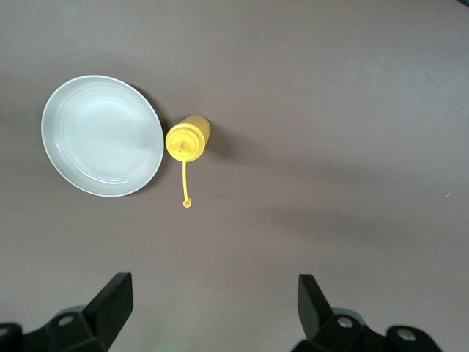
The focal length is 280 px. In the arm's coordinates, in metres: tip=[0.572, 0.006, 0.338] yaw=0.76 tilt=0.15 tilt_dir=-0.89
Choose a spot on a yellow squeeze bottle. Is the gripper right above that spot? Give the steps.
Yellow squeeze bottle: at (187, 138)
Going straight down, the gripper lands at: (230, 160)
Offset right in the picture ~ -0.045 m
Offset up in the picture ~ 0.058 m
Picture right, in the arm's axes = (cos(yaw), sin(yaw)) = (cos(0.76), sin(0.76)) = (0.725, 0.689)
Picture up, in the arm's axes = (-sin(yaw), cos(yaw)) = (-0.689, 0.725)
Move = offset right * picture right + offset up * picture up = -0.045 * (0.725, 0.689) + 0.058 * (-0.689, 0.725) = (-0.073, 0.011) m
Target = tip + move = (0.572, 0.006) + (-0.073, 0.011) = (0.499, 0.017) m
Distance to move = sqrt((-0.073)**2 + 0.011**2) = 0.074 m
Lined up (within 0.02 m)? 0.074 >= 0.02, so no
